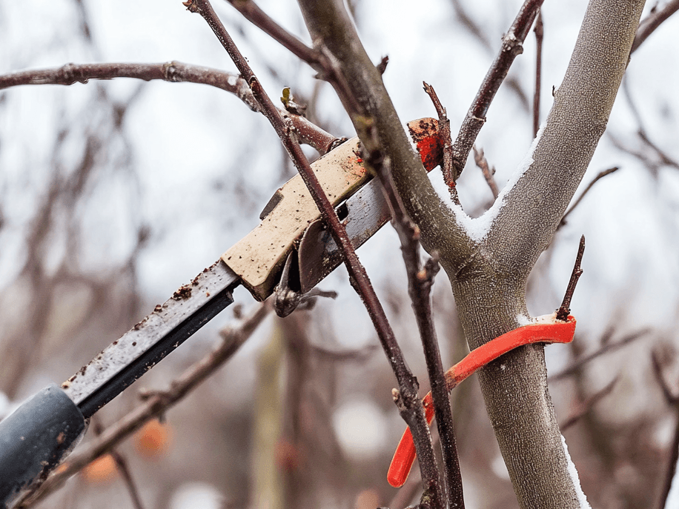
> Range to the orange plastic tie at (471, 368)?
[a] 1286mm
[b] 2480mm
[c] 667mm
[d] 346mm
d
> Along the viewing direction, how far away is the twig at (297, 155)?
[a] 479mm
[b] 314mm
b
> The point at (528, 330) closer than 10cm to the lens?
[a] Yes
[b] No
b
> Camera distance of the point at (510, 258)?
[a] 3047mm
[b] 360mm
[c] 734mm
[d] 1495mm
b
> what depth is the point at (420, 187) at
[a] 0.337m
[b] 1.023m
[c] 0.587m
a
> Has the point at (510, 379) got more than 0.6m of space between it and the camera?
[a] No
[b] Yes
a
